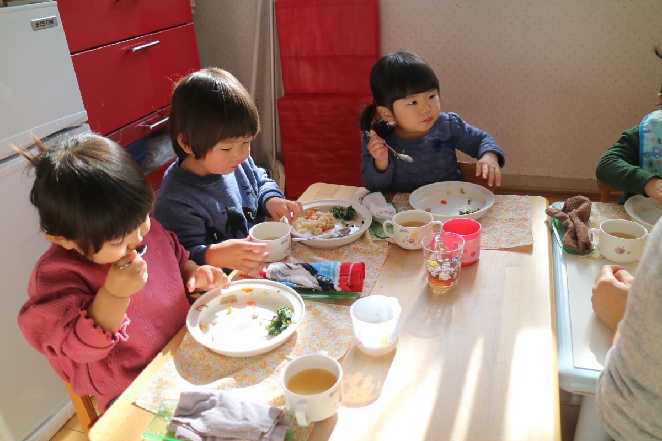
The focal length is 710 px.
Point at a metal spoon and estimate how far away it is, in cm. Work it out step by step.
Location: (331, 235)
Opposite edges: (292, 240), (351, 231)
Span in pixels = √((351 - 292)² + (240 - 231)²) = 60 px
True span ≈ 11.8 cm
Distance from the camera = focal length × true span / span in pixels = 710 × 11.8 / 60 = 139.6 cm
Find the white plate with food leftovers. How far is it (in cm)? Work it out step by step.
Location: (245, 317)
Opposite edges: (187, 327), (305, 308)
Span in pixels = √((305 - 187)² + (327 - 308)²) = 120 px
True span ≈ 20.2 cm
Distance from the camera = focal length × true span / span in pixels = 710 × 20.2 / 120 = 119.5 cm
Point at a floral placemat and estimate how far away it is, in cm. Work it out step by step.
Location: (496, 221)
Opposite edges: (393, 202), (530, 229)
Span in pixels = √((530 - 393)² + (229 - 202)²) = 140 px
True span ≈ 28.3 cm
Distance from the camera = focal length × true span / span in pixels = 710 × 28.3 / 140 = 143.5 cm
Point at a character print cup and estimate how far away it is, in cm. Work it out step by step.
Location: (311, 387)
Opposite edges: (307, 425), (316, 353)
Span in pixels = √((316 - 307)² + (425 - 353)²) = 73 px
True span ≈ 10.5 cm
Distance from the camera = focal length × true span / span in pixels = 710 × 10.5 / 73 = 102.1 cm
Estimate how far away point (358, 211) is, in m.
1.494
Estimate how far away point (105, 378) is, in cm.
118.7
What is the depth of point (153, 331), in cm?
121.7
